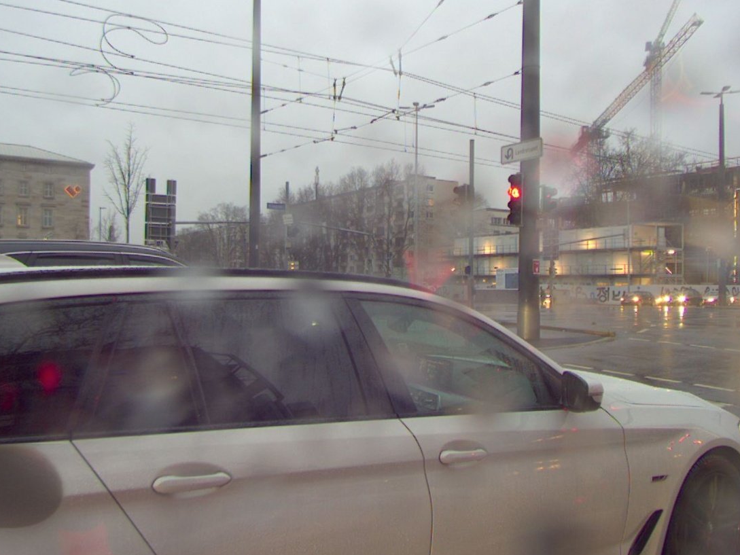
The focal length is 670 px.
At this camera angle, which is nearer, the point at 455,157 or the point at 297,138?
the point at 455,157

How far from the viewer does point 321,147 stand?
2321 centimetres

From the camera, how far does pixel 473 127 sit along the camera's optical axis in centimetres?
1514

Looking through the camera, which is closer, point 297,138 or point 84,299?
point 84,299

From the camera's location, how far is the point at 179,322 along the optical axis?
2142 millimetres

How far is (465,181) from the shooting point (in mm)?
16461

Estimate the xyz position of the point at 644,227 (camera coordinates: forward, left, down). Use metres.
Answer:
(78.52, -31.14, -5.53)

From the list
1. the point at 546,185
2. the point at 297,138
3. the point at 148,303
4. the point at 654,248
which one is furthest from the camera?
the point at 654,248

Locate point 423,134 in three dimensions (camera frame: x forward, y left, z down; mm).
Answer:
(15180, -1178, -3112)

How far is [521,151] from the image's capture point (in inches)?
587

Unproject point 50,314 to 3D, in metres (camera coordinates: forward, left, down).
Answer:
(1.91, 0.94, 0.10)

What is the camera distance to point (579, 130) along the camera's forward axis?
47.7 ft

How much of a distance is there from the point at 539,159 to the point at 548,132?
0.58m

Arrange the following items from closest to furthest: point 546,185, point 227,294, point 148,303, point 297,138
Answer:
1. point 148,303
2. point 227,294
3. point 546,185
4. point 297,138

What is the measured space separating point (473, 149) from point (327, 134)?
23.0 feet

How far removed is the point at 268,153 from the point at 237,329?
70.1 feet

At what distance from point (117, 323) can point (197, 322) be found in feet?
0.92

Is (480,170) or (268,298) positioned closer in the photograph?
(268,298)

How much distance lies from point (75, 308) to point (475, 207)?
14010mm

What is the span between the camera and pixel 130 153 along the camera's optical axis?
21.6 meters

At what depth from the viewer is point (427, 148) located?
15167mm

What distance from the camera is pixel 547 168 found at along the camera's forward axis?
1469 cm

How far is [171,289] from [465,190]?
577 inches
